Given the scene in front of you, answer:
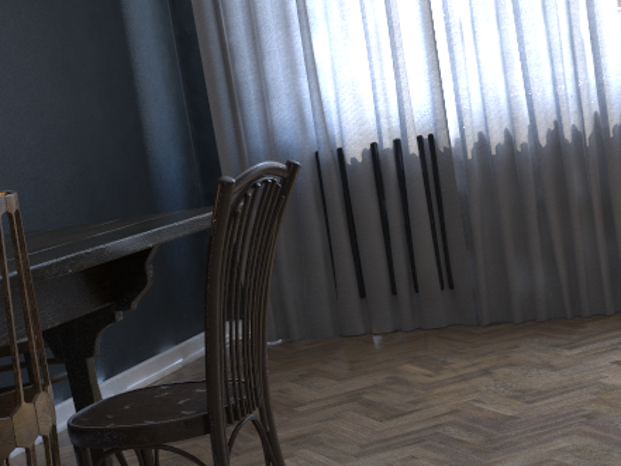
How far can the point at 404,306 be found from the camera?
4.86m

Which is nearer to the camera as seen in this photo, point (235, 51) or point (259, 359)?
point (259, 359)

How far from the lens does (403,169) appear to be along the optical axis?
4.82 metres

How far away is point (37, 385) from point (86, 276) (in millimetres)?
871

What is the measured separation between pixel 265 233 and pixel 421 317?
2.66 m

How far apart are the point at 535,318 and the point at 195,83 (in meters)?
1.71

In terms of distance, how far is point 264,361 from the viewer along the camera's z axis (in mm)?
2365

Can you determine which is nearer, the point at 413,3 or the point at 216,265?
the point at 216,265

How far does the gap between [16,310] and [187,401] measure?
0.36m

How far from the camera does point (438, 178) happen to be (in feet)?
15.6

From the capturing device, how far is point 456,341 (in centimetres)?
453

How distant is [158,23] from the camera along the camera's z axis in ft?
16.9

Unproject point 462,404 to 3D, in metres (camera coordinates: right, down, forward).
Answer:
(0.44, 0.50, 3.59)

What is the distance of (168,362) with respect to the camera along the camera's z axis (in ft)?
15.8

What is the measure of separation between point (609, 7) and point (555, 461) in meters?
2.06

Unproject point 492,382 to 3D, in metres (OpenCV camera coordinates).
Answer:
(0.56, 0.46, 3.81)

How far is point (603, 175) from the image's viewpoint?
455 centimetres

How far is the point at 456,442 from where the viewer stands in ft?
10.5

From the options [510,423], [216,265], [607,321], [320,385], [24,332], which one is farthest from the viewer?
[607,321]

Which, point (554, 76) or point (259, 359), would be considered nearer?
point (259, 359)

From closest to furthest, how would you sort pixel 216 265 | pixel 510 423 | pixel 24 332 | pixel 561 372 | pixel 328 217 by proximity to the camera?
pixel 216 265 < pixel 24 332 < pixel 510 423 < pixel 561 372 < pixel 328 217

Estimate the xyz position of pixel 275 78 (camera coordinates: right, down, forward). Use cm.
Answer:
(-14, -60, 496)

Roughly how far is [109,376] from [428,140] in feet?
4.87
